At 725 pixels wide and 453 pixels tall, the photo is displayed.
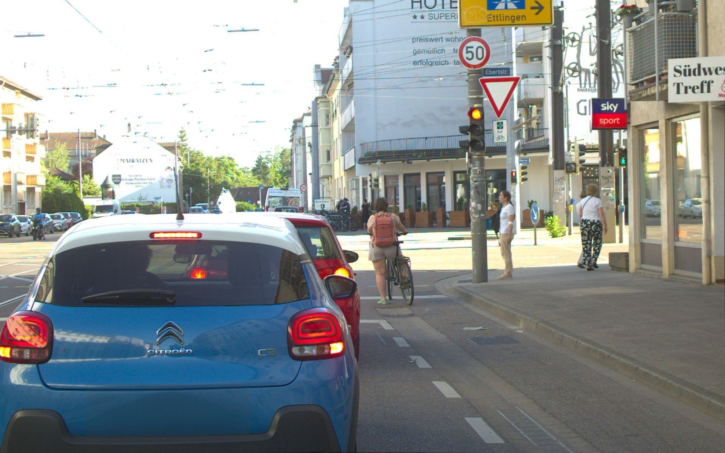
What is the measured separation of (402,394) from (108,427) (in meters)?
5.36

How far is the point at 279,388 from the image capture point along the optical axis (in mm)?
5608

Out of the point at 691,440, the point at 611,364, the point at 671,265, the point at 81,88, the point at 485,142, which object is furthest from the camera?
the point at 485,142

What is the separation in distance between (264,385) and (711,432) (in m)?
4.17

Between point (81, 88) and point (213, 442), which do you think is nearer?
point (213, 442)

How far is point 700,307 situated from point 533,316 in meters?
2.08

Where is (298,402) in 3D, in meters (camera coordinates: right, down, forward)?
(-0.27, 0.78, 5.61)

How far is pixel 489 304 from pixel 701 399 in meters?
9.93

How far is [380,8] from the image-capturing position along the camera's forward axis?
73985 mm

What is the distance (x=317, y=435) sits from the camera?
5591 millimetres

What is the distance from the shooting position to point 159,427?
18.1ft

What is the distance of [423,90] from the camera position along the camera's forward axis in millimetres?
73970

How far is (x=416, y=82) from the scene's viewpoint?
73.9 m

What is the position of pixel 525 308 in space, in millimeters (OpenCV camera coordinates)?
(2198, 1139, 17160)

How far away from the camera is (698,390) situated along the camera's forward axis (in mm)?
9797

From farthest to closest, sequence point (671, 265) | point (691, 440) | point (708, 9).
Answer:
1. point (671, 265)
2. point (708, 9)
3. point (691, 440)

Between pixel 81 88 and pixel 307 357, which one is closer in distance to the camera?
pixel 307 357

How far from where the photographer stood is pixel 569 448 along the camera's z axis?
847 cm

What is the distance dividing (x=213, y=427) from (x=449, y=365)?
7313mm

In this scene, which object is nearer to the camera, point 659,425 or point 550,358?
point 659,425

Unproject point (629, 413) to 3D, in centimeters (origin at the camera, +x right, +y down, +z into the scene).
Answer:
(193, 137, 927)

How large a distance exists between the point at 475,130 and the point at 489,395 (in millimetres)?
64214

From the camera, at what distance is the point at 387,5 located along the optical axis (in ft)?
242
